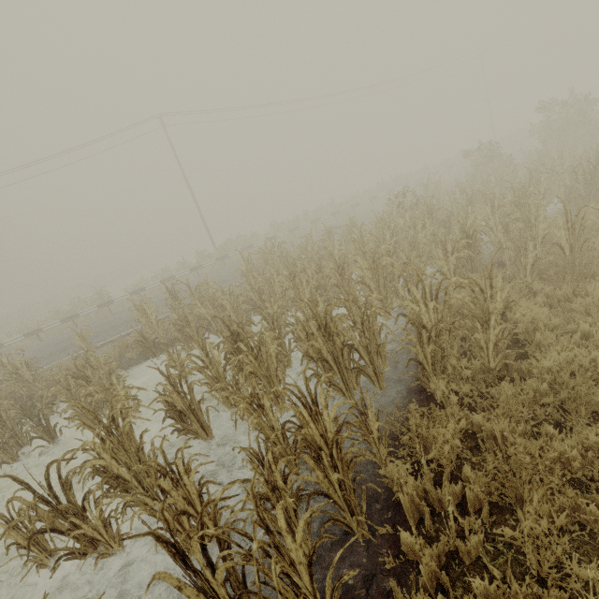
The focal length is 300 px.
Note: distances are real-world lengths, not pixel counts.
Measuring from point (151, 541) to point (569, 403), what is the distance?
5461 mm

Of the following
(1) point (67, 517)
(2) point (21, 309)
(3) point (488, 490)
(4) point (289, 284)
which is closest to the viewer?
(3) point (488, 490)

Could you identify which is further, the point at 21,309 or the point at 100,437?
the point at 21,309

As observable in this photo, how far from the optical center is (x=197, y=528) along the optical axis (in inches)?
84.2

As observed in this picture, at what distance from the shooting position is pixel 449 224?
949 cm

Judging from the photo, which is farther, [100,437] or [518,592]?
[100,437]

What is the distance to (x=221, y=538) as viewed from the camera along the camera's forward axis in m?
2.26

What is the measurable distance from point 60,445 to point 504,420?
9169mm

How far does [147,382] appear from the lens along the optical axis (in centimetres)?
937

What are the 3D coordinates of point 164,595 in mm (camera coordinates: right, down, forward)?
(-1510, 3307, 3344)

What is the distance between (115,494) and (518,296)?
718 cm

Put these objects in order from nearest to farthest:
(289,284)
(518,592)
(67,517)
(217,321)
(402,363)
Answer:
(518,592), (67,517), (402,363), (289,284), (217,321)

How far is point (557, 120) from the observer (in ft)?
54.1

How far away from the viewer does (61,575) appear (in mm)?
4145

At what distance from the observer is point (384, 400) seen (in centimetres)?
482

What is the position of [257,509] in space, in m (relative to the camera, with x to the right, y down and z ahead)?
(-0.28, 1.44, 2.05)

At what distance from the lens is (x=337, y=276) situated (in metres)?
7.44

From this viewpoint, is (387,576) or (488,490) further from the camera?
(488,490)

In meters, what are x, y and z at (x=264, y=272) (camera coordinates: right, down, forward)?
(-1.30, -0.99, 11.11)

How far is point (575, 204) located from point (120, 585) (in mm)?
13460

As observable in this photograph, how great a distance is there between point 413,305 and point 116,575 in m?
5.31

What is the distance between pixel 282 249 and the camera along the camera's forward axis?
1252 centimetres
